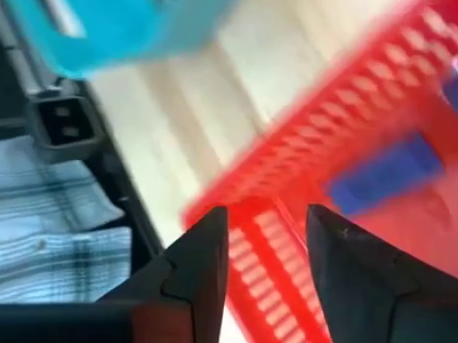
Is the blue block located at (407, 165) left or right of the gripper, and by how much?
Options: right: 6 cm | left: 6 cm
Answer:
right: 6 cm
How far forward until the jaws are level with the blue block located at (407, 165)?
Options: 3 cm | 5 cm | 10 cm | 21 cm
Answer:
5 cm
